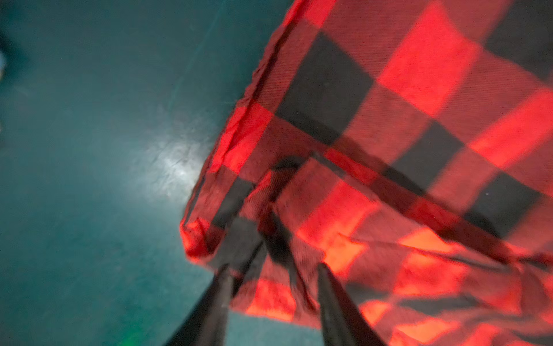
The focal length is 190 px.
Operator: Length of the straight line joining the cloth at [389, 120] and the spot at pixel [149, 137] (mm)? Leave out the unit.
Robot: 138
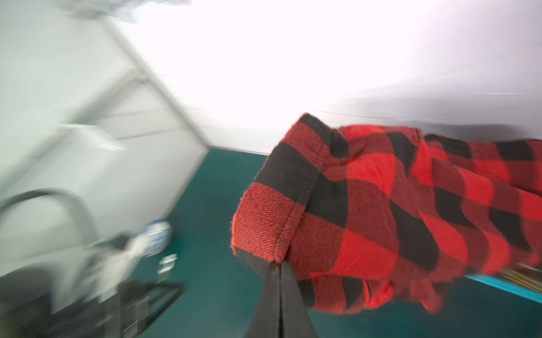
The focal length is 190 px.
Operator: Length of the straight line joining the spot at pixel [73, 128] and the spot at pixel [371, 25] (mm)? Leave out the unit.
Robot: 733
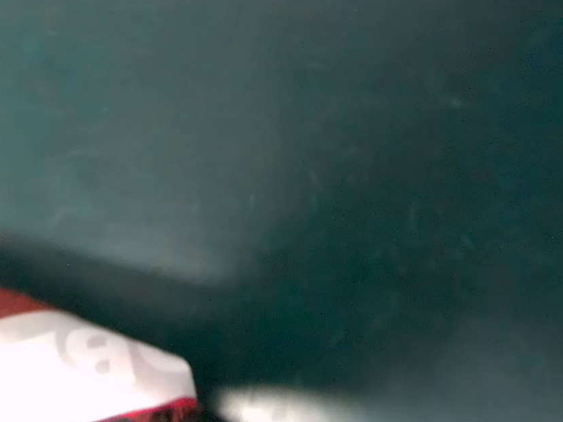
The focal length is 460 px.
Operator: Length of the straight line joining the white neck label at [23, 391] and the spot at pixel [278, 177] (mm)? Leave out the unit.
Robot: 71
